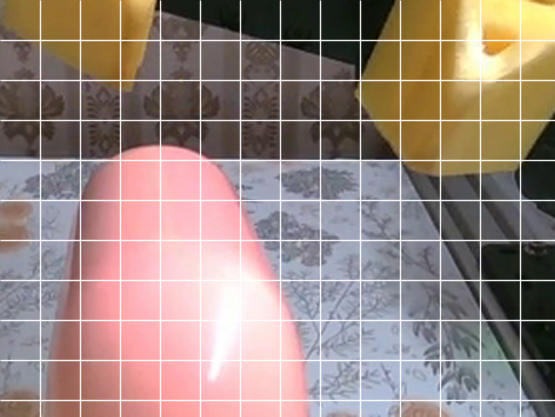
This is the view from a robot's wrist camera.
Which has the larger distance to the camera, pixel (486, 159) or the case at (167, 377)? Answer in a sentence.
Checking pixel (486, 159) against the case at (167, 377), the farther from the camera turns out to be pixel (486, 159).
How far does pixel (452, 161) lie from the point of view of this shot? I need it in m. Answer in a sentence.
The range from the camera to pixel (452, 161) is 0.118 m.
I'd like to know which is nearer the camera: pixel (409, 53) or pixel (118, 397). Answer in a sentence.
Comparing pixel (409, 53) and pixel (118, 397), the smaller distance from the camera belongs to pixel (118, 397).
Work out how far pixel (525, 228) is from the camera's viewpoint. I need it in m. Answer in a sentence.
The camera sees pixel (525, 228) at a depth of 0.587 m.
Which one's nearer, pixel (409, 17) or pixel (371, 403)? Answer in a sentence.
Between pixel (409, 17) and pixel (371, 403), the one more in the foreground is pixel (409, 17).
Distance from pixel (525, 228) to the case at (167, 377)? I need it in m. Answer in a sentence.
Between the case at (167, 377) and pixel (525, 228), the distance is 0.559 m.
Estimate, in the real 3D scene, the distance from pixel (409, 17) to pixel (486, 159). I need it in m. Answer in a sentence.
Measured in 3D, the distance from pixel (409, 17) to pixel (486, 159) is 0.032 m.
